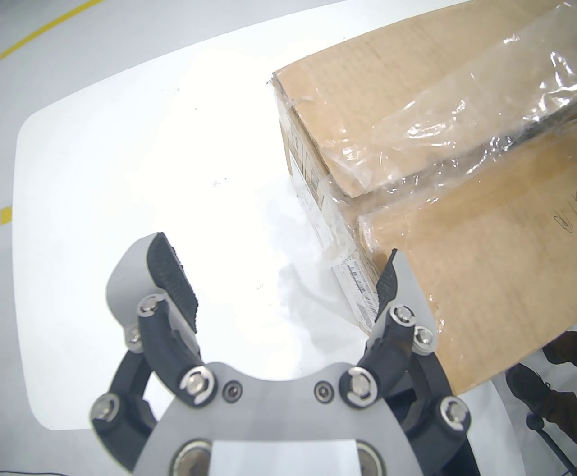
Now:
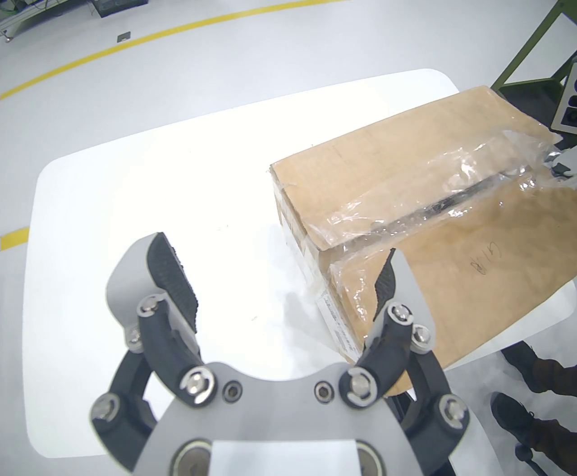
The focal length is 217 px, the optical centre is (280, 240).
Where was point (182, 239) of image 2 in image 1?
[172, 197]
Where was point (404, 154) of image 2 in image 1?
[471, 56]
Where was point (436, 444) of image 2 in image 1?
on the gripper
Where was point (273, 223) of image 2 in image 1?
[281, 175]
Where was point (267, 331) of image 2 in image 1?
[275, 303]
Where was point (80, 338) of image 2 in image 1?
[72, 310]
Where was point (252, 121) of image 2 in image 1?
[252, 47]
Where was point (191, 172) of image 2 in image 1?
[179, 116]
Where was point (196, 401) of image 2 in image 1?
on the gripper
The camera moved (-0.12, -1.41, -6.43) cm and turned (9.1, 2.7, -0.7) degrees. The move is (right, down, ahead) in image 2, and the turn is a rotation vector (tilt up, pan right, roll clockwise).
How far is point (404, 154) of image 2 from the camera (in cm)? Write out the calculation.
Same point in image 1: (471, 56)
Lens distortion: too large to triangulate
Depth ≈ 22.7 cm
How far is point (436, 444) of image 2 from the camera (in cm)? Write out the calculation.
Same point in image 1: it moves with the camera, so can't triangulate
Depth ≈ 5.3 cm
